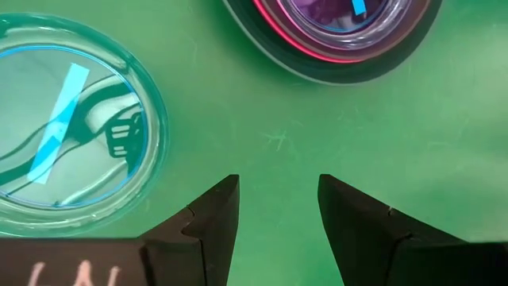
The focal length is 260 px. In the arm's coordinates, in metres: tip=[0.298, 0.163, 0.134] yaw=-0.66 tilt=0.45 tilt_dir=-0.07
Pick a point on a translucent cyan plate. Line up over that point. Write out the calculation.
Translucent cyan plate: pixel (83, 128)
Going straight down, the gripper lands at: (211, 152)
Error right in the picture ≈ -0.100 m
Error up in the picture ≈ 0.024 m
Picture right, in the arm's axes = (cos(yaw), sin(yaw)) = (cos(-0.66), sin(-0.66)) = (0.790, -0.613)
Picture up, in the arm's axes = (-sin(yaw), cos(yaw)) = (0.613, 0.790)
Move = error right × picture right + error up × picture up = -0.100 × (0.790, -0.613) + 0.024 × (0.613, 0.790) = (-0.064, 0.080) m
New position = tip + move = (0.298, 0.163) + (-0.064, 0.080) = (0.234, 0.243) m
Length of the move = √((-0.064)² + 0.080²) = 0.102 m
Lined up before the move (within 0.02 m)? 0.102 ≥ 0.02, so no
